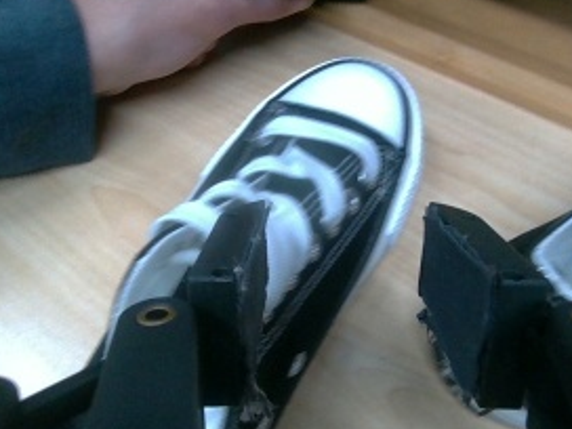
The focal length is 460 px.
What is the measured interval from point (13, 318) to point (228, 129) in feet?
0.452

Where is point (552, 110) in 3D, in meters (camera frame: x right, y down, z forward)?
(0.149, -0.058, 0.251)

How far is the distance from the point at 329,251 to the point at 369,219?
0.021m

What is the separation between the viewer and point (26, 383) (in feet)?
0.612

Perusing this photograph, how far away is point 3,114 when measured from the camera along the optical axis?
7.68 inches

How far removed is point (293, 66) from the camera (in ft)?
0.921

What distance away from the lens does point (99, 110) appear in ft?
0.864

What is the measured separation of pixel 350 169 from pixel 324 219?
0.025 metres

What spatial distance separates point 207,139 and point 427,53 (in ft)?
0.469

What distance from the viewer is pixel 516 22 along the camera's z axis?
29.2 cm

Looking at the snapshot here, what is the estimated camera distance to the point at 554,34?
285mm

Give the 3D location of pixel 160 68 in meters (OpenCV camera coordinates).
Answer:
(-0.062, -0.072, 0.228)

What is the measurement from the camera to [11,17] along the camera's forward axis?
0.631ft

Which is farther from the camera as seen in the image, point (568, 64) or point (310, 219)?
point (568, 64)

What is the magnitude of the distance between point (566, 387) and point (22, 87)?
0.215m

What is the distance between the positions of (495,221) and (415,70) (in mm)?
110

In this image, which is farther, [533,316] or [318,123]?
[318,123]

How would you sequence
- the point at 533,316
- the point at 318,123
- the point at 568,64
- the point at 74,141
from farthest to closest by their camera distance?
the point at 568,64 → the point at 74,141 → the point at 318,123 → the point at 533,316

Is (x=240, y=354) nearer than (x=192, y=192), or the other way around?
(x=240, y=354)

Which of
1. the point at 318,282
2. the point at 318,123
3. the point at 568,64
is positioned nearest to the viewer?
the point at 318,282

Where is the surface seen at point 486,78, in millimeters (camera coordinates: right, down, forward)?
(117, -79, 263)

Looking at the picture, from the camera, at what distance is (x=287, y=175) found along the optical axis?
0.173 m

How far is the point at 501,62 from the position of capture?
269mm
